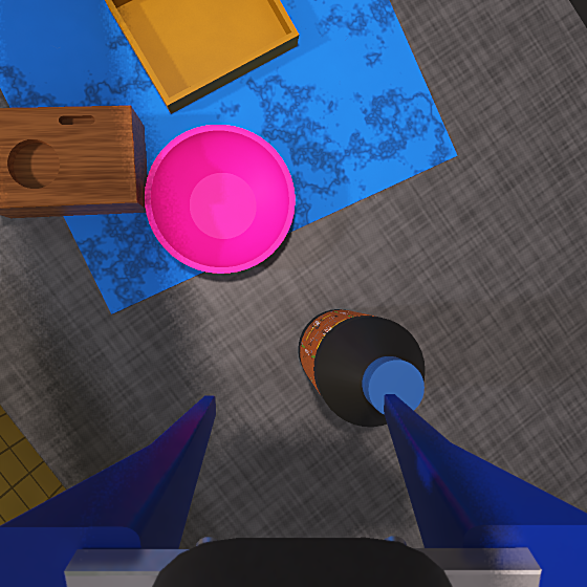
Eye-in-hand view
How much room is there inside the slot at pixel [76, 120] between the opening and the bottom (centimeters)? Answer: 0.5 cm
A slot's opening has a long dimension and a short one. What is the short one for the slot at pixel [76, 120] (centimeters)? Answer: 0.6 cm
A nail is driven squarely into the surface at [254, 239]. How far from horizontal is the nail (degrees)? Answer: 50 deg
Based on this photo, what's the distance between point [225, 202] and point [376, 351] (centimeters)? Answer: 19.1 cm
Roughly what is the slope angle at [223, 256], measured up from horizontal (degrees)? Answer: 45 deg
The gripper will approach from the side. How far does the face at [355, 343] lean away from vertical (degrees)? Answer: 36 deg
